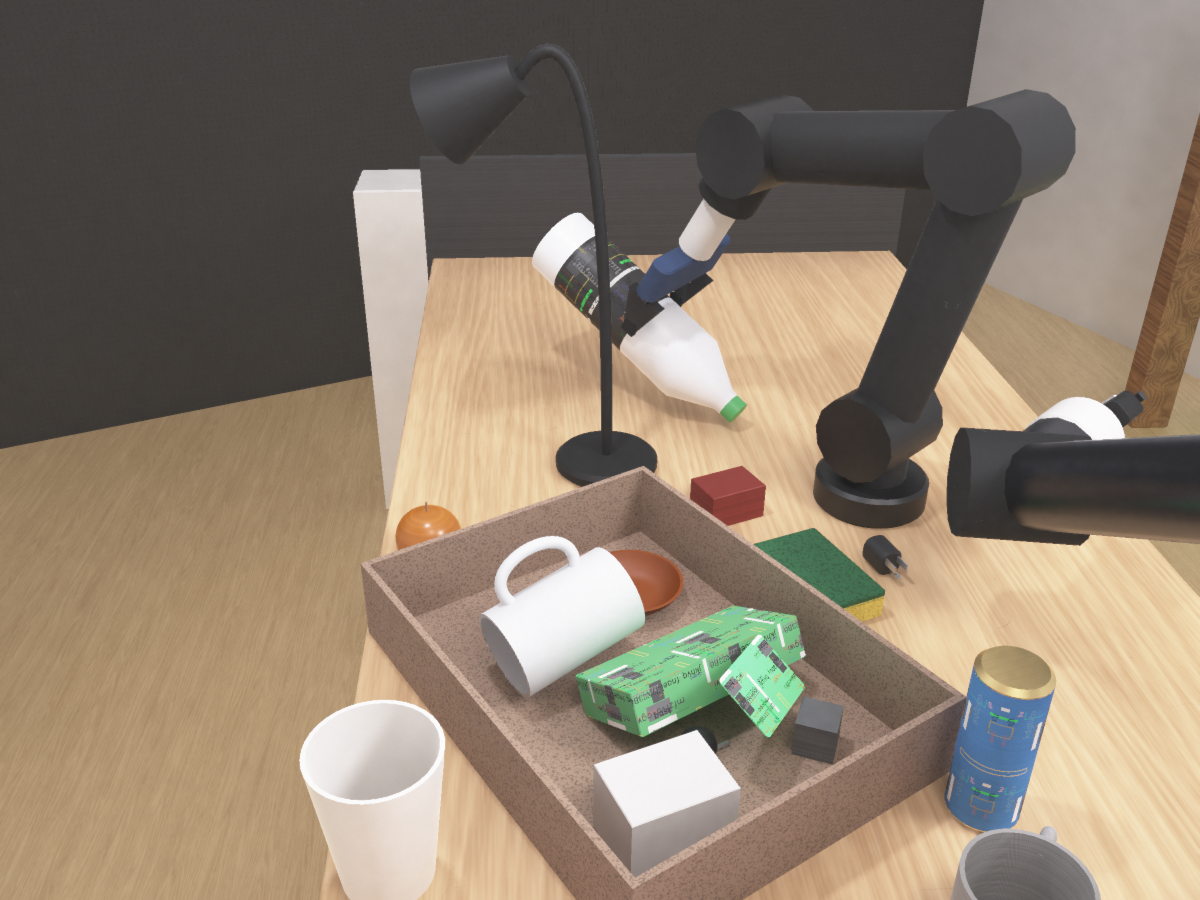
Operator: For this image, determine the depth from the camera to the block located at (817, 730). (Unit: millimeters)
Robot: 832
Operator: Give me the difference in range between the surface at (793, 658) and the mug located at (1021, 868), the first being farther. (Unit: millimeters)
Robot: 197
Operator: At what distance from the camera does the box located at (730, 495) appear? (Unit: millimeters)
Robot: 1115
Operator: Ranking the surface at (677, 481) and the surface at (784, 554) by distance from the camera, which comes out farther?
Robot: surface at (677, 481)
